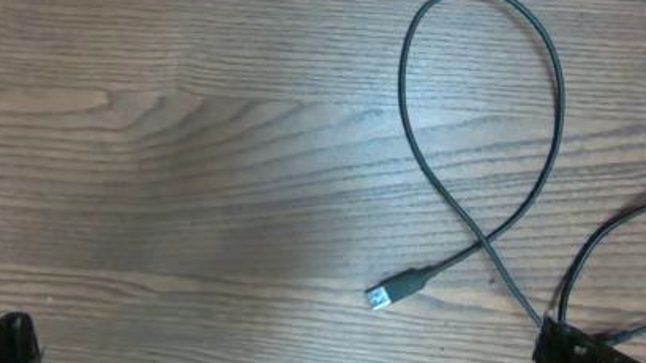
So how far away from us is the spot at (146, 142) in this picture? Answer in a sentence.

In this image, the depth of the spot at (146, 142) is roughly 34.5 cm.

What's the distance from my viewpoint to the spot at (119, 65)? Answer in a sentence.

In camera coordinates, the spot at (119, 65) has a depth of 34.1 cm.

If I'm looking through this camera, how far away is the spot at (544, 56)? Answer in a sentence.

The camera's distance to the spot at (544, 56) comes out to 35.4 cm.

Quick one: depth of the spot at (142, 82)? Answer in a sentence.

The z-distance from the camera to the spot at (142, 82) is 34.2 cm.

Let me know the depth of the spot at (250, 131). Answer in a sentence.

Along the camera's viewing axis, the spot at (250, 131) is 34.7 cm out.

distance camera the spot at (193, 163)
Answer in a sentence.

The camera is separated from the spot at (193, 163) by 34.7 cm.

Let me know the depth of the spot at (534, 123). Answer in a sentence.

The spot at (534, 123) sits 35.6 cm from the camera.

